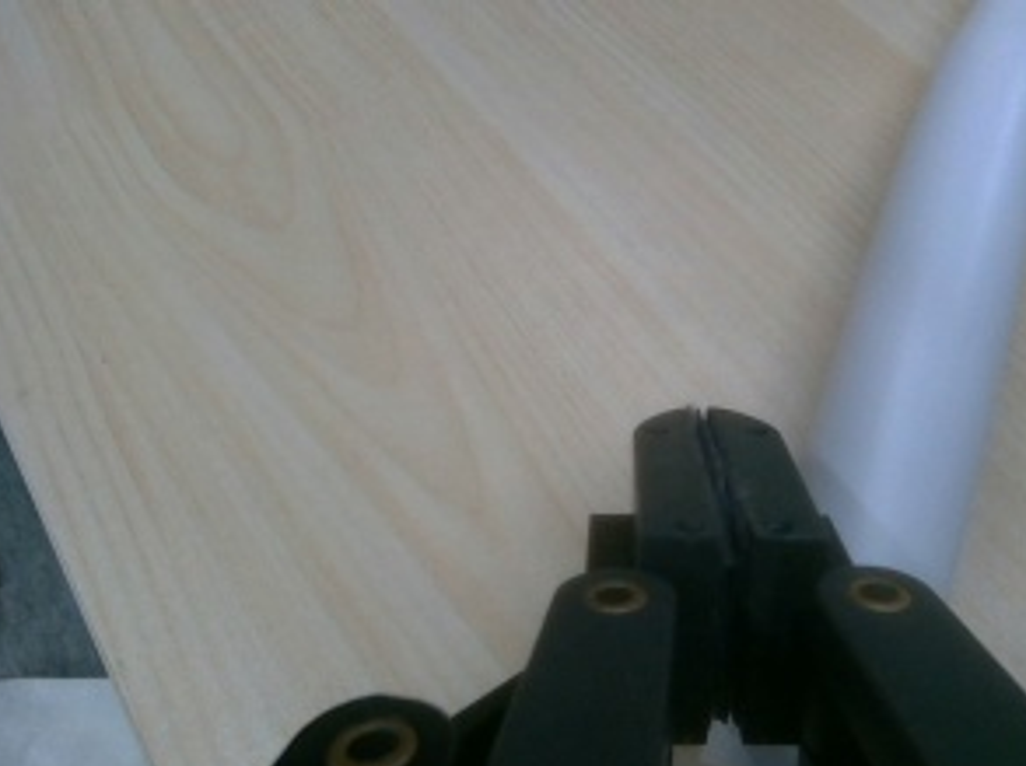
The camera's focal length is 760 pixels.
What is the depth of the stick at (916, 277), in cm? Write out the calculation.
Real size ≈ 2.7 cm
Edge pixels: (861, 264), (1018, 302)
Size in pixels = sqrt((1018 - 861)^2 + (302 - 264)^2) = 162 px
Distance = focal length * real size / size in pixels = 760 * 2.7 / 162 = 12.7 cm
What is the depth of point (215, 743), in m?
0.119
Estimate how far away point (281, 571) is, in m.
0.129
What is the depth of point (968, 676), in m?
0.059
